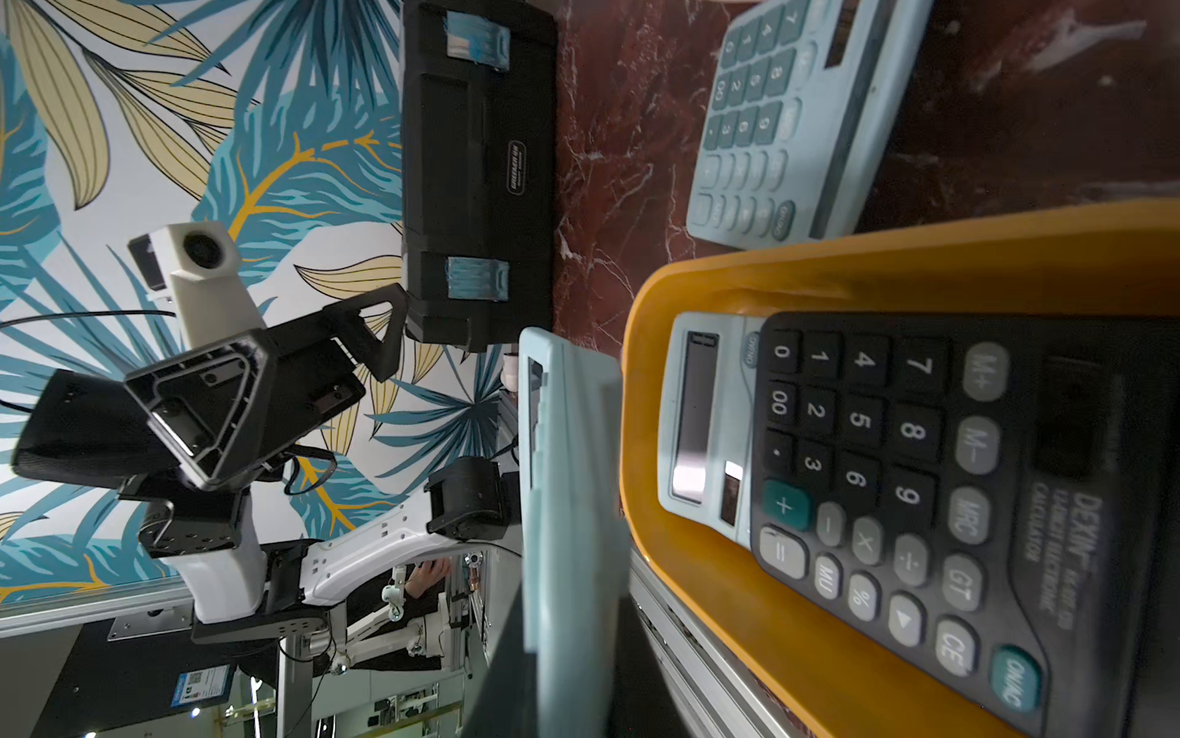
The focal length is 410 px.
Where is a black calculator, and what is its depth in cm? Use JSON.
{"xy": [965, 447], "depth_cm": 13.3}
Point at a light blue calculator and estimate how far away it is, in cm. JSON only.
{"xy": [817, 59], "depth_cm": 18.9}
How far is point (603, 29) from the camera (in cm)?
42.3
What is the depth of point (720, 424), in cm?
23.7
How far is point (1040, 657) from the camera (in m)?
0.122
